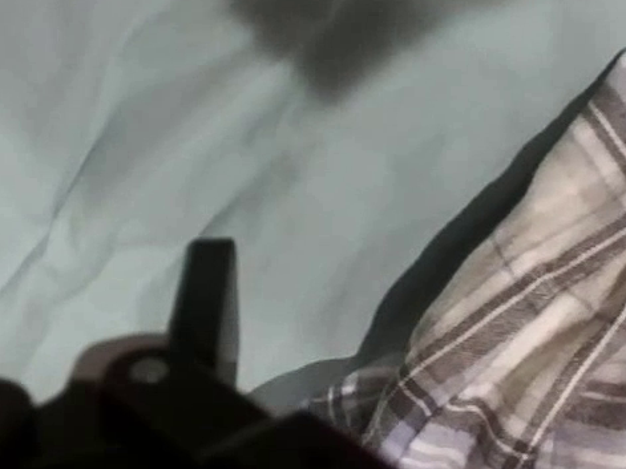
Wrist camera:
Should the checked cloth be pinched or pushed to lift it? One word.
Pinched
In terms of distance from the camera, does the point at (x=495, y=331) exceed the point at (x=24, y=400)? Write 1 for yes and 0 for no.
1
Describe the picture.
A dark gripper is seen over a wrinkled pale blue-green sheet, with a crumpled plaid cloth on the right and a blurry shadow at the top.
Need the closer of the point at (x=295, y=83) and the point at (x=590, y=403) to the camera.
The point at (x=590, y=403)
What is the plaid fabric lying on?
A pale blue-green sheet
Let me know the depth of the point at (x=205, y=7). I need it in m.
0.363 m
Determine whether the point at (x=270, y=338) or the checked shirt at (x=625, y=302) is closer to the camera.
The checked shirt at (x=625, y=302)
